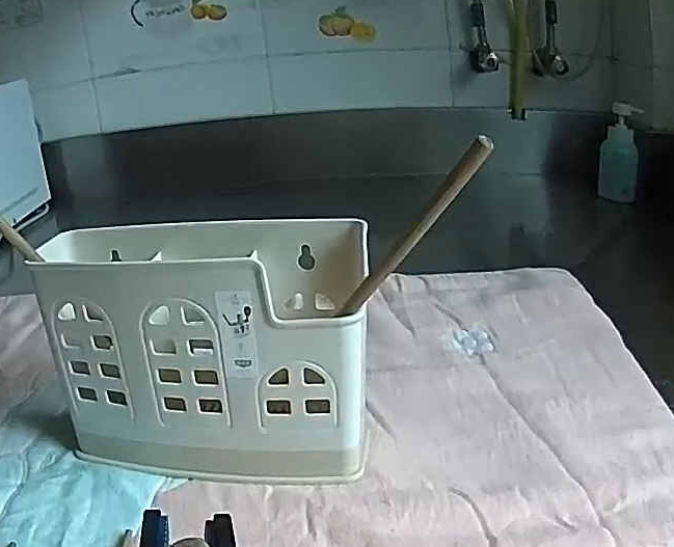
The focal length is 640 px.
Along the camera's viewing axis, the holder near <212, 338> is 0.338 meters out.
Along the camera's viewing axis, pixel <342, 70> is 1.125 meters out.
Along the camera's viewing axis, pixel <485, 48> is 1.086 meters out.
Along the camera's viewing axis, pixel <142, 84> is 1.118 meters out.
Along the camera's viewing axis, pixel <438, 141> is 1.153 meters out.
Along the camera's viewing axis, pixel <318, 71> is 1.124 meters out.
